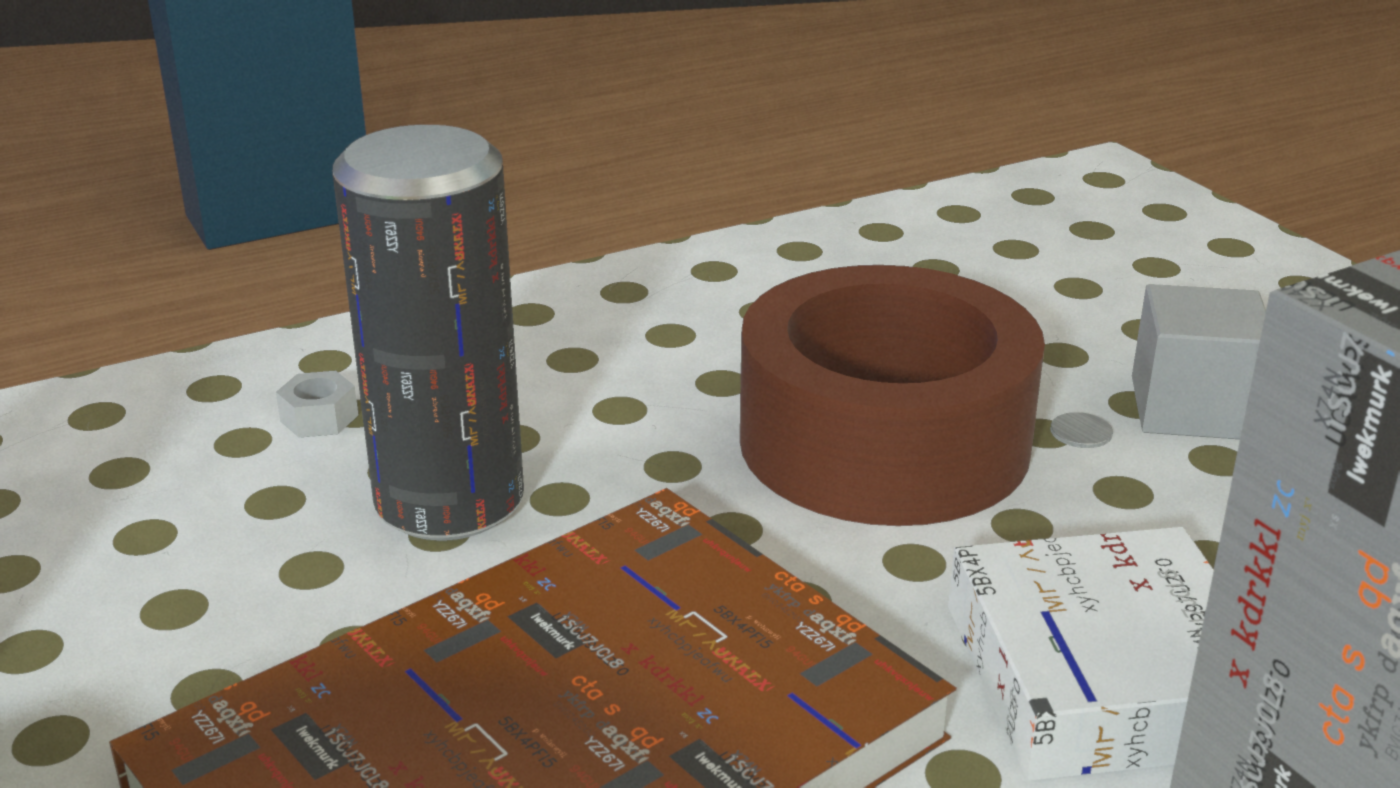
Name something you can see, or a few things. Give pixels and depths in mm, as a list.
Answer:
- coin (1081,430): 617 mm

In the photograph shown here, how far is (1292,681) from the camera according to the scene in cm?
37.7

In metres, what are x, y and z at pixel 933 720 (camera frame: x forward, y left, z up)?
(0.465, -0.067, -0.094)

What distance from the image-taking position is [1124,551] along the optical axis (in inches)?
20.10

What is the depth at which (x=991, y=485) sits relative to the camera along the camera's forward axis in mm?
570

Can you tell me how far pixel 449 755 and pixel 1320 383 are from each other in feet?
0.796

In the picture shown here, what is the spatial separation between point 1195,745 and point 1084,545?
0.355ft

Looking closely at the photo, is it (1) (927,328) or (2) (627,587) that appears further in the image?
(1) (927,328)

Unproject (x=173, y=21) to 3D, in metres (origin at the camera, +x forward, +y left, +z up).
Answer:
(2.327, 0.756, 0.535)

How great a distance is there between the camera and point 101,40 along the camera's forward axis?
337.2 cm

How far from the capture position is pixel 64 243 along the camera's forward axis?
2.533 m

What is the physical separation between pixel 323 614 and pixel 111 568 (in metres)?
0.080

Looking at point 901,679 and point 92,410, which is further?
point 92,410

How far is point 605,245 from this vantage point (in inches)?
99.59

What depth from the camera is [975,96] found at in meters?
3.103

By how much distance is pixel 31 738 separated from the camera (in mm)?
473

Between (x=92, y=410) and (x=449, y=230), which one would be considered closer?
(x=449, y=230)

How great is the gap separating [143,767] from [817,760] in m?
0.181
